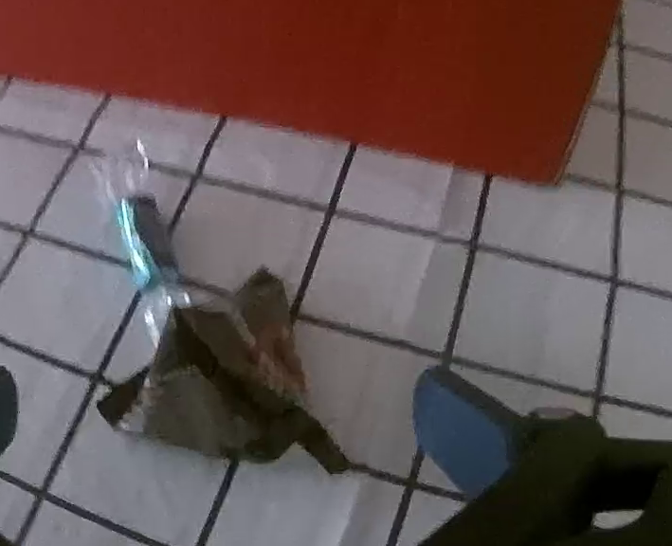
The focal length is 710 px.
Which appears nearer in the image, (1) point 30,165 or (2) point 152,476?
(2) point 152,476

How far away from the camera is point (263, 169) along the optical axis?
23.8cm

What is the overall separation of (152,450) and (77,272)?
0.066 metres

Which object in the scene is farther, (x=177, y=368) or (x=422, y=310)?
(x=422, y=310)

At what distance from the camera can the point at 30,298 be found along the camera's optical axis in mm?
213

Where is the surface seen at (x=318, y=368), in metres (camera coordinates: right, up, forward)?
(-0.005, -0.027, 0.204)

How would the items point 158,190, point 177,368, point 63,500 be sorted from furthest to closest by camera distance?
1. point 158,190
2. point 63,500
3. point 177,368

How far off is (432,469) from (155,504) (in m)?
0.076

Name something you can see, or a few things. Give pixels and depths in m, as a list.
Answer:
- crumpled dark wrapper [234, 387]: 0.164 m

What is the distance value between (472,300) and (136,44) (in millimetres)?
137

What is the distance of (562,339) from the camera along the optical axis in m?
0.208

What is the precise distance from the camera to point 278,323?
200 mm

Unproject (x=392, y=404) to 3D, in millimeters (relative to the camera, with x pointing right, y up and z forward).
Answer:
(17, -37, 199)

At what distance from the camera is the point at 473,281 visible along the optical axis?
0.218 meters

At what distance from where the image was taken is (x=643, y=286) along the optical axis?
217mm

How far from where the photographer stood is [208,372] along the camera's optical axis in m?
0.160

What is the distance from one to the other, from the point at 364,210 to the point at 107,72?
0.105 meters

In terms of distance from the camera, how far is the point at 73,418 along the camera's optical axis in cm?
19.4
